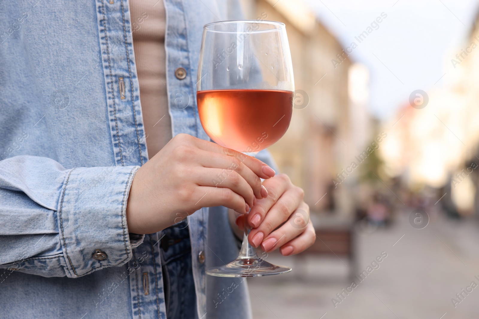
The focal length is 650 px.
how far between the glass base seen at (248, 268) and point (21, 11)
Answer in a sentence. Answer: Measured in 3D, the distance from the glass base seen at (248, 268) to point (21, 11) is 0.310 meters.
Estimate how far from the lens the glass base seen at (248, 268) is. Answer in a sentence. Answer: From where the picture was taken, the glass base seen at (248, 268) is about 0.548 meters away.
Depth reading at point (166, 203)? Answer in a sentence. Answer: Seen from the camera, point (166, 203) lies at a depth of 0.506 meters.
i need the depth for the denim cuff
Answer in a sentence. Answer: The estimated depth of the denim cuff from the camera is 0.528 meters.
